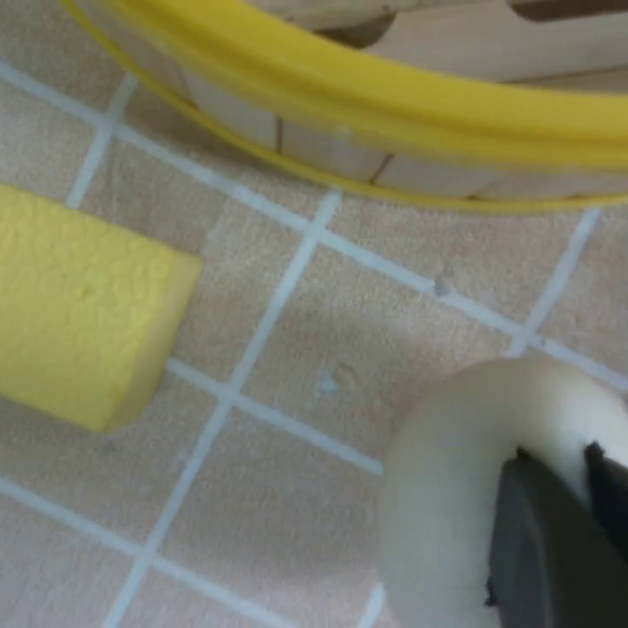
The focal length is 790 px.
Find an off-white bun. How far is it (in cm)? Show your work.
Position in the image: (529, 404)
Opposite edges: (383, 584), (594, 381)
Apparent span = sqrt((594 - 383)^2 + (584 - 381)^2) = 293 px
Actual span ≈ 5.0 cm
Distance from the camera = focal length * actual span / apparent span = 790 * 5.0 / 293 = 13.5 cm
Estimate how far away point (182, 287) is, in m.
0.152
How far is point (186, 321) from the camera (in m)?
0.173
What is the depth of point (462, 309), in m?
0.166
